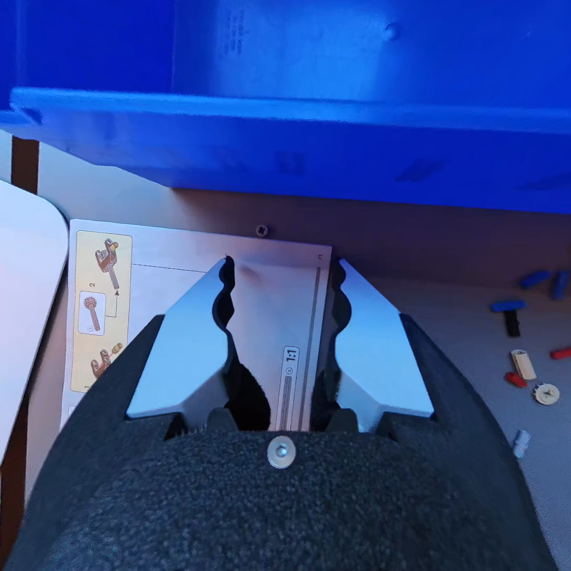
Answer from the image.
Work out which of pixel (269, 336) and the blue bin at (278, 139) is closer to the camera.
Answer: The blue bin at (278, 139).
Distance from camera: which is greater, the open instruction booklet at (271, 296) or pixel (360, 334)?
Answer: The open instruction booklet at (271, 296).
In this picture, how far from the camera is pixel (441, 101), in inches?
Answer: Approx. 5.5 in.
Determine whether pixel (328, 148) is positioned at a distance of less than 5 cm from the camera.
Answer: No.
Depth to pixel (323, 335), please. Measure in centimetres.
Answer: Approx. 15.7 cm.
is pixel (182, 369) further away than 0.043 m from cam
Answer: Yes.
